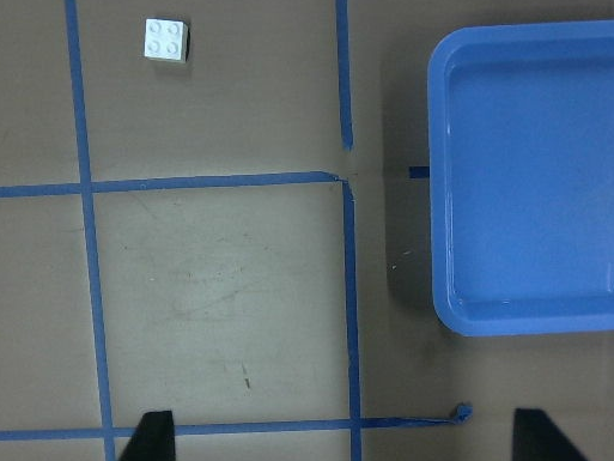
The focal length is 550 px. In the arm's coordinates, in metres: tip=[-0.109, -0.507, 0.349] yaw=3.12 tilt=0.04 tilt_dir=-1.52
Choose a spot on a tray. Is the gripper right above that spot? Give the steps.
Tray: pixel (557, 121)
Spot straight below the gripper: (321, 248)
Gap right in the picture ≈ 0.214 m
Gap up in the picture ≈ 0.113 m
Picture right, in the arm's axes = (cos(yaw), sin(yaw)) = (cos(3.12), sin(3.12)) = (-1.000, 0.022)
Picture up, in the arm's axes = (-sin(yaw), cos(yaw)) = (-0.022, -1.000)
Move = gap right * picture right + gap up * picture up = 0.214 * (-1.000, 0.022) + 0.113 * (-0.022, -1.000) = (-0.216, -0.108) m
New position = tip + move = (-0.109, -0.507) + (-0.216, -0.108) = (-0.325, -0.615) m
Distance to move = sqrt((-0.216)^2 + (-0.108)^2) = 0.241 m
Lined up (within 0.02 m)? 0.241 >= 0.02, so no
